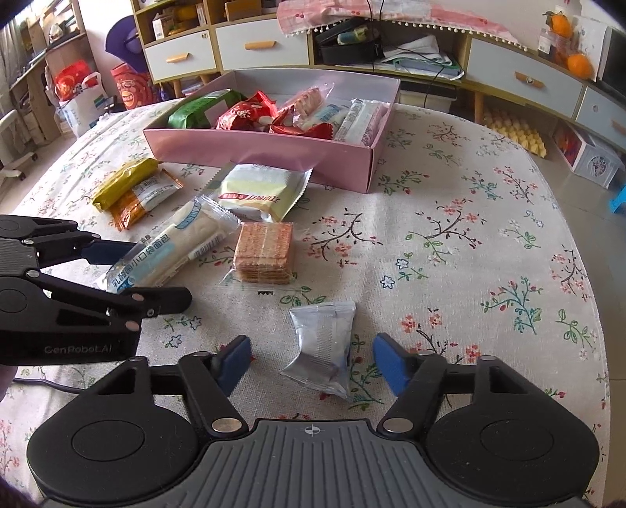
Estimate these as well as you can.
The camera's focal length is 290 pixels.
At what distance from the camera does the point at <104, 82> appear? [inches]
46.9
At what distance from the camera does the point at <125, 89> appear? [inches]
42.3
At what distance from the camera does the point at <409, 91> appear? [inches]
33.9
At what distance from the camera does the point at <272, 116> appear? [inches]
9.7
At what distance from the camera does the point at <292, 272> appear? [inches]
7.6
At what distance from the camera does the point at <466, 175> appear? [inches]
9.9
